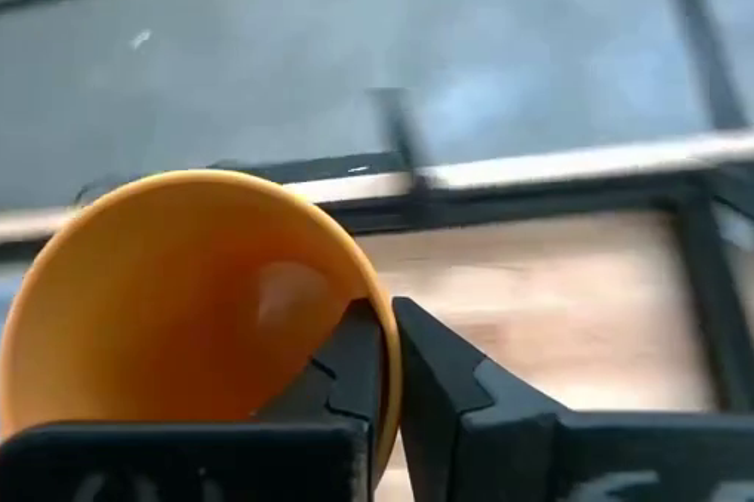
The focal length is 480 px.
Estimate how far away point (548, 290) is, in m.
0.292
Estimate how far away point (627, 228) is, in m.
0.290
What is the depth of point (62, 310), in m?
0.105
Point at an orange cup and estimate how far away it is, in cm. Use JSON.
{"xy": [190, 288], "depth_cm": 13.8}
